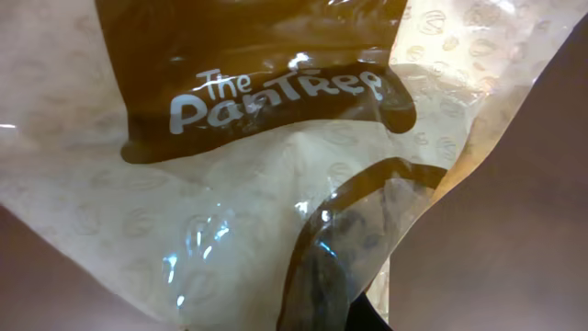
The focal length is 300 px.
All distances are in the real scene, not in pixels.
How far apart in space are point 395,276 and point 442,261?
0.026 metres

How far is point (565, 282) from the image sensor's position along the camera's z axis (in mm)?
153

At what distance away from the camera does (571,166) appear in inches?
6.28

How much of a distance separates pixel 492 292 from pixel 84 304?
0.727 feet

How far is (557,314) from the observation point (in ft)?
0.496

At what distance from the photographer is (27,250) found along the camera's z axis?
6.69 inches

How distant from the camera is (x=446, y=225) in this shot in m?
0.160

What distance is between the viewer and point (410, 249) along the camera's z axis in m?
0.160

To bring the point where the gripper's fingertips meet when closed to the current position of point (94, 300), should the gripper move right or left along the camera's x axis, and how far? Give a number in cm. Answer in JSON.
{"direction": "left", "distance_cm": 11.1}

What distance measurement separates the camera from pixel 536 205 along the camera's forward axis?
158mm

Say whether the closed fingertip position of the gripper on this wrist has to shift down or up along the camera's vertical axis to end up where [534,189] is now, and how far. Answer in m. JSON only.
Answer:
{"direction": "up", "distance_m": 0.021}

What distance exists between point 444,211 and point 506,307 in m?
0.057

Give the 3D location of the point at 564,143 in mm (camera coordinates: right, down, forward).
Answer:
(148, -12, 161)

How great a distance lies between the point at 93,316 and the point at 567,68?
0.978 ft

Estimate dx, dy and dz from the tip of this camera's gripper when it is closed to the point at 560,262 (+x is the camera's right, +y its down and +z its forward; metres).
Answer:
(0.140, 0.017, 0.059)

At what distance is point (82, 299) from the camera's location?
165 millimetres

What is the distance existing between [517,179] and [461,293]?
0.225ft

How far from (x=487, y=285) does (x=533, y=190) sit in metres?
0.057

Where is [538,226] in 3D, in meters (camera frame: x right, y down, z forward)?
(0.130, 0.032, 0.157)

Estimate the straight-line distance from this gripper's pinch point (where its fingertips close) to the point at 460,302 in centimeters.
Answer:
11.3

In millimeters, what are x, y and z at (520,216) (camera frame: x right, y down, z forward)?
(121, 27, 158)

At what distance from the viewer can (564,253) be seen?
0.154m
